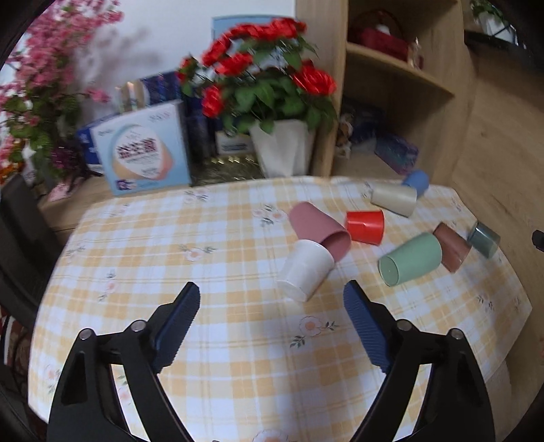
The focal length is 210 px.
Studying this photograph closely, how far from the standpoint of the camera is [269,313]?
26.4cm

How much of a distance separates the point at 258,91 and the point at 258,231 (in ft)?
0.804

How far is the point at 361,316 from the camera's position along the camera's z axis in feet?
0.282

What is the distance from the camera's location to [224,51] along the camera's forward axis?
0.278 meters

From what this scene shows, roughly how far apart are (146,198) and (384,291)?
1.815 feet

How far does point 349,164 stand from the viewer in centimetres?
66.9

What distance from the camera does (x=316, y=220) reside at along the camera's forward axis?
320mm

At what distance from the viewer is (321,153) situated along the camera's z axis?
0.475 metres

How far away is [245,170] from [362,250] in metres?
0.414

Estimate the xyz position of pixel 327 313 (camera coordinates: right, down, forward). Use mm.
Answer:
(79, 121, 263)

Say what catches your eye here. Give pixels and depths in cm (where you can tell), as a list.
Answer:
- red cup [366, 226]: 33.0 cm
- grey-green cup [485, 240]
- light blue box [146, 150]: 45.9 cm
- blue cup [417, 182]: 45.4 cm
- checked tablecloth [218, 258]: 33.1 cm
- pink cup [318, 231]: 30.4 cm

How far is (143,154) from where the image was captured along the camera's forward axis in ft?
1.524

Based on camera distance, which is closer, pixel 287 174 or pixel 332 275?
pixel 332 275

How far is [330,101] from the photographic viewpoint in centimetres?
36.7

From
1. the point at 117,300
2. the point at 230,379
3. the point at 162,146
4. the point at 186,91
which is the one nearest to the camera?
the point at 230,379

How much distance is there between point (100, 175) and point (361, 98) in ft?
3.626

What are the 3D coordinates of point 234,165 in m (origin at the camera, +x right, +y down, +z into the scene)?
(-0.115, -0.189, 0.635)

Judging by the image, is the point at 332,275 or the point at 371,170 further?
the point at 371,170
